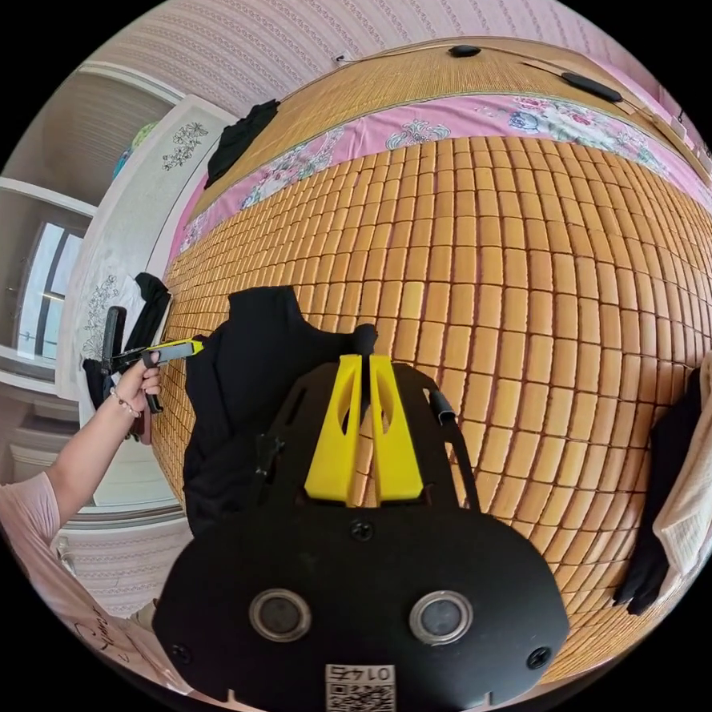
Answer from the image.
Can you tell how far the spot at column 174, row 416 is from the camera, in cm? 45.2 cm.
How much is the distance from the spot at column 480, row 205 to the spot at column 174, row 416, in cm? 71.4 cm.
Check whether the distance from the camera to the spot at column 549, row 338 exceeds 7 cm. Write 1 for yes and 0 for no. 1
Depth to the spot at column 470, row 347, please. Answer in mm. 166 mm.
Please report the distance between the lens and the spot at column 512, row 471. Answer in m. 0.133 m.
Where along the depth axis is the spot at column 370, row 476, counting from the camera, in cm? 20.0 cm.
